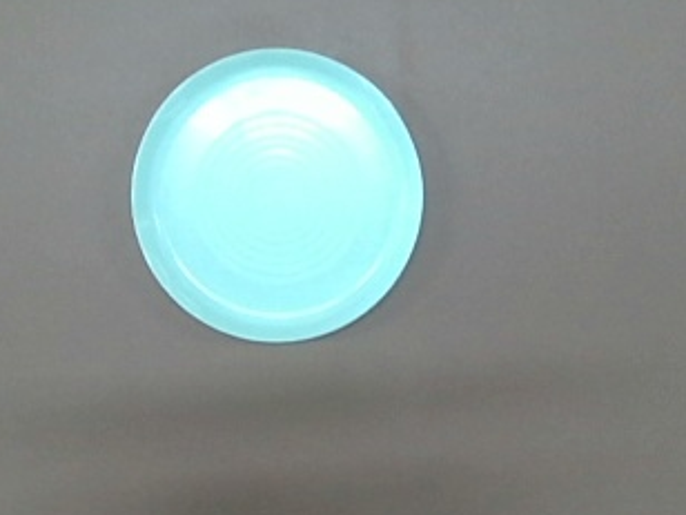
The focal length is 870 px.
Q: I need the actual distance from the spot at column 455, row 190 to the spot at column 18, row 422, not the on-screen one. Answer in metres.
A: Roughly 0.328 metres.
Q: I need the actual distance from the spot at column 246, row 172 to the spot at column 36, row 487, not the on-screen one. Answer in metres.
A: Roughly 0.254 metres.
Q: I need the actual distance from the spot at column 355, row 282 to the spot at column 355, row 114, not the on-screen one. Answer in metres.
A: Roughly 0.106 metres.
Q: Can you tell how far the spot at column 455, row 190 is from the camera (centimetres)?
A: Roughly 56.7 centimetres.
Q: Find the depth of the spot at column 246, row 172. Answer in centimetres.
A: Roughly 55.7 centimetres.
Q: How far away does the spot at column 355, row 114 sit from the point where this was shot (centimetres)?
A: Roughly 55.4 centimetres.
